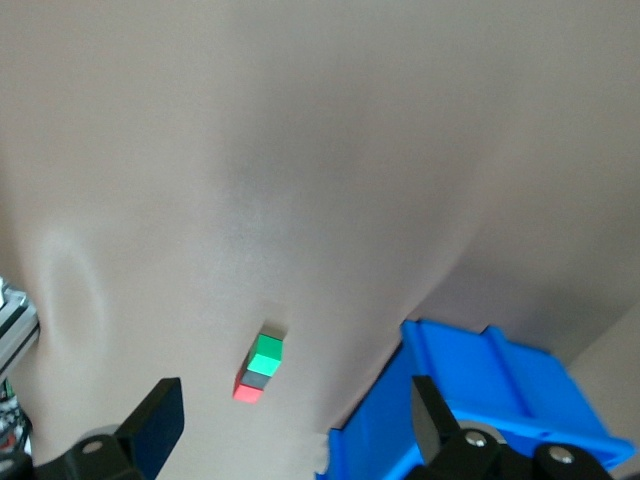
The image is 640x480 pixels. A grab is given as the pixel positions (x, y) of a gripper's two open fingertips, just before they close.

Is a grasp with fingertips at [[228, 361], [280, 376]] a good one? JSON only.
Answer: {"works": true}

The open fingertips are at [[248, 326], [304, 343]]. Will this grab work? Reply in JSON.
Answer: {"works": false, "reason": "slips"}

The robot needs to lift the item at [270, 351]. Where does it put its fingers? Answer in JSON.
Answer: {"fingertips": [[232, 357], [283, 367]]}

